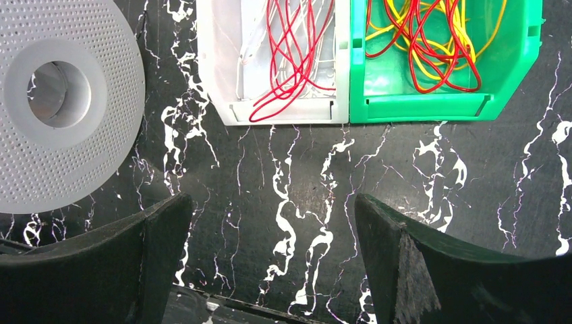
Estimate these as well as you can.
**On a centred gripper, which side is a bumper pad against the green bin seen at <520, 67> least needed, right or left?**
Left.

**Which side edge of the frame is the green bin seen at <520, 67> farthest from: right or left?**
Left.

